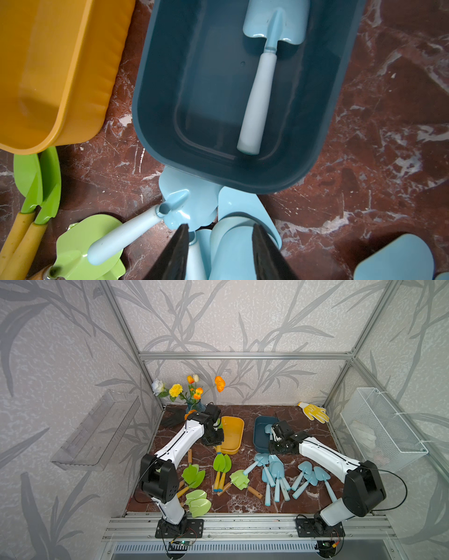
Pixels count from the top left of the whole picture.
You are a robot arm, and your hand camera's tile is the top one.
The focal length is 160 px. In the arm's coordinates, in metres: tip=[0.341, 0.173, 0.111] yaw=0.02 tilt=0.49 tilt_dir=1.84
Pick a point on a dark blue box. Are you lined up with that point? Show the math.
Dark blue box: pixel (150, 97)
Spot straight below the gripper: (231, 190)
Gap right in the image ≈ -0.076 m
Gap up in the image ≈ 0.091 m
Image right, in the arm's axes = (cos(yaw), sin(yaw)) = (cos(0.02), sin(0.02)) = (1.000, 0.020)
Image up, in the arm's axes = (-sin(yaw), cos(yaw)) = (-0.020, 1.000)
Move = gap right × image right + gap up × image up = -0.076 × (1.000, 0.020) + 0.091 × (-0.020, 1.000) = (-0.078, 0.089) m
Target = tip + move = (0.341, 0.173) + (-0.078, 0.089) = (0.263, 0.262) m
Length of the move = √((-0.078)² + 0.089²) = 0.118 m
Lined up (within 0.02 m)? 0.118 ≥ 0.02, so no
